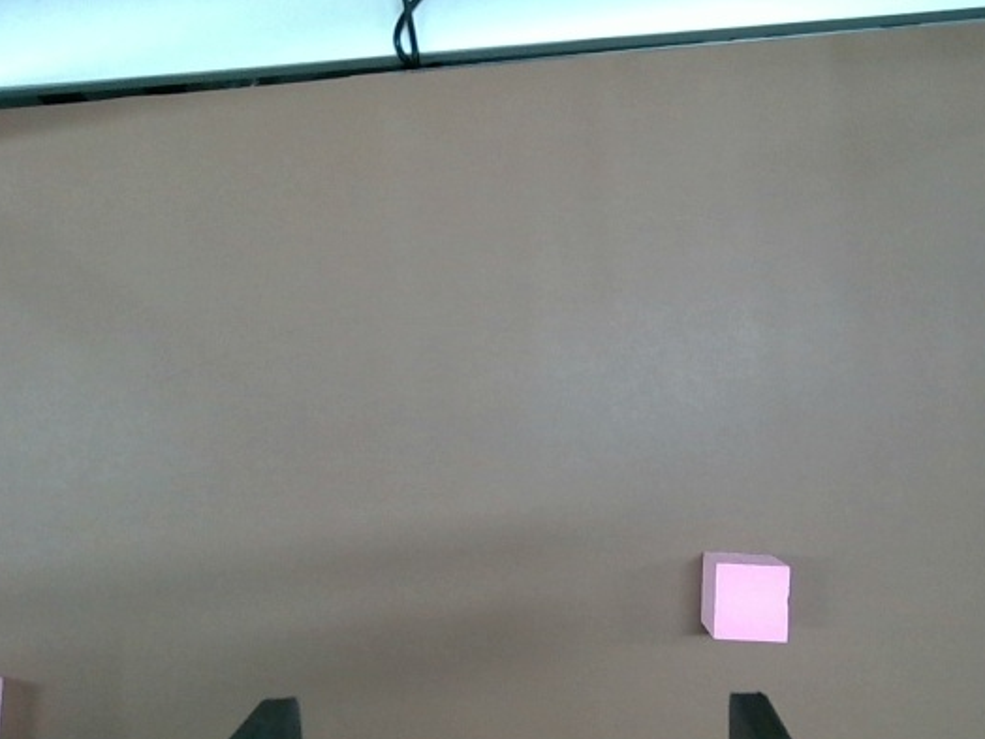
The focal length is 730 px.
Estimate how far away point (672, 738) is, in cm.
64.4
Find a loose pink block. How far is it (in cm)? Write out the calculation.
Location: (745, 598)
Edges: (744, 642), (746, 555)
Apparent span = √((746 - 744)² + (642 - 555)²) = 87 px
Actual span ≈ 6.9 cm
Depth = focal length · actual span / apparent span = 730 · 6.9 / 87 = 57.9 cm
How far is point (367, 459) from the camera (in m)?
0.64
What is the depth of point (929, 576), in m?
0.64
